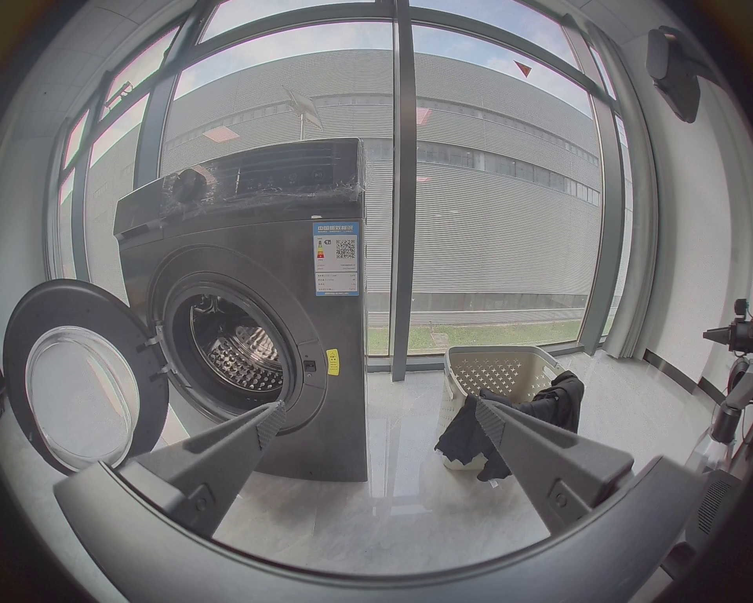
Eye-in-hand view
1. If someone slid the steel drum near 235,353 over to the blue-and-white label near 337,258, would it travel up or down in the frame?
up
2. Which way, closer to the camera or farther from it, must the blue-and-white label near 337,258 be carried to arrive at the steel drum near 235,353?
farther
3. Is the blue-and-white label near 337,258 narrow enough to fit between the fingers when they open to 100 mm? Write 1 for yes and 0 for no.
1
